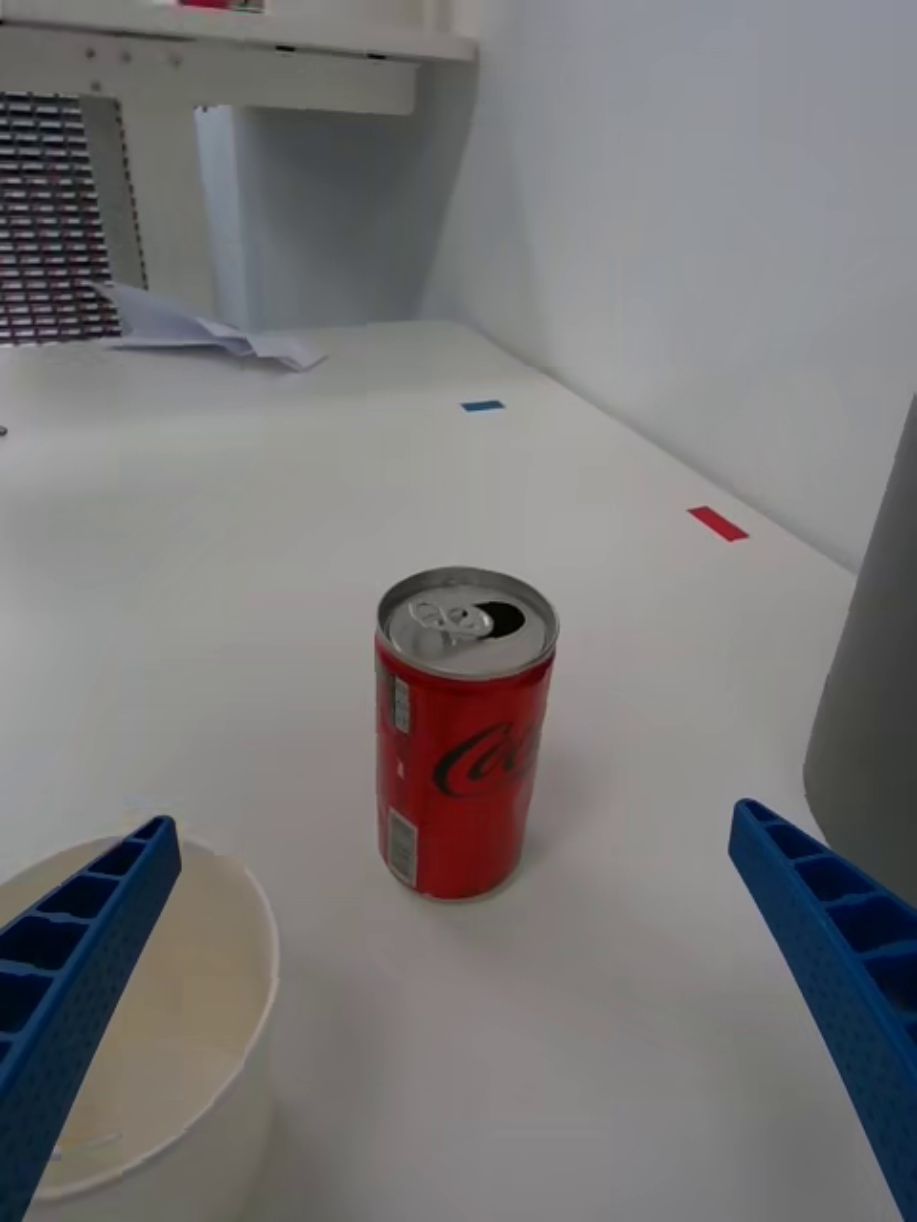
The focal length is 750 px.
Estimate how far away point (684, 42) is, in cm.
50.1
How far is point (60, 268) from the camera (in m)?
2.633
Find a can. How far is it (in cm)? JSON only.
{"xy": [463, 684], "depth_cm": 19.6}
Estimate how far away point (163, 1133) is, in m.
0.194
